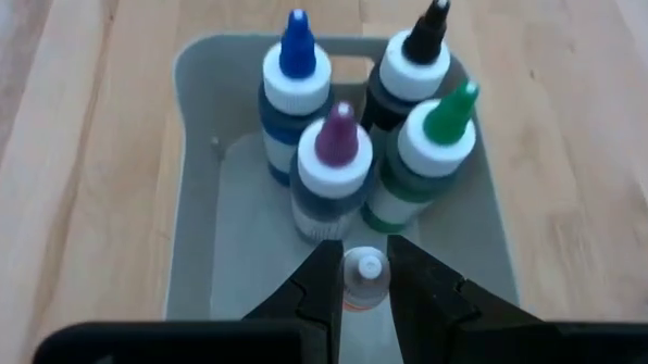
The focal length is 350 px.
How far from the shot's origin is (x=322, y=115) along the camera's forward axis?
0.500 feet

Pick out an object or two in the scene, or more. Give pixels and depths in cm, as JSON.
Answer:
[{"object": "tiny white-capped dropper bottle", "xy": [365, 271], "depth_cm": 9.4}]

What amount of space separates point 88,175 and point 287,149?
0.447 feet

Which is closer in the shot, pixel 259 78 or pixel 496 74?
pixel 259 78

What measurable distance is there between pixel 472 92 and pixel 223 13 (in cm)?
23.1

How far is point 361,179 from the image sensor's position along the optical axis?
0.429ft

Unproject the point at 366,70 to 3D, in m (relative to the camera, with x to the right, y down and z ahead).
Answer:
(0.032, -0.084, 0.264)

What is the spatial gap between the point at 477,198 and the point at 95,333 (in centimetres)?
15.1

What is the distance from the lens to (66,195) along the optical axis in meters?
0.213

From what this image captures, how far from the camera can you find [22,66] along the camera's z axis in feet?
0.800

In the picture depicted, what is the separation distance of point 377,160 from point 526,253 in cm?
12.9

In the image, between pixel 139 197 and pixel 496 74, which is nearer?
pixel 139 197

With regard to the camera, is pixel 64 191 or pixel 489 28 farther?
pixel 489 28

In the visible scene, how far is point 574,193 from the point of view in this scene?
0.238m

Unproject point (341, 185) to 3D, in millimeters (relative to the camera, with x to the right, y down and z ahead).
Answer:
(6, 1, 126)

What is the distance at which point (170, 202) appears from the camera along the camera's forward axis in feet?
0.707

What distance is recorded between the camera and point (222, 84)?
18.6 centimetres

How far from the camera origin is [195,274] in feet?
0.569
